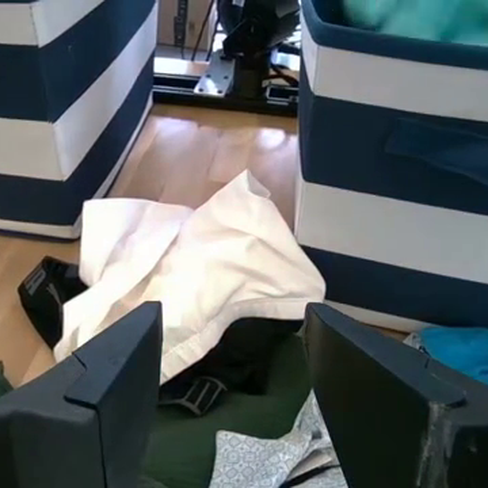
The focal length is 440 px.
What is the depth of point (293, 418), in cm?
32.9
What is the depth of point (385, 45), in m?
0.222
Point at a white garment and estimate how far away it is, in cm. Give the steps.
Position in the image: (212, 259)
Opposite edges: (67, 303), (306, 257)
Apparent size = √((306 − 67)² + (303 − 257)²) = 243 px
Real size ≈ 18.6 cm
Depth = focal length × real size / apparent size = 440 × 18.6 / 243 = 33.7 cm
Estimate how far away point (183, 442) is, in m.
0.306
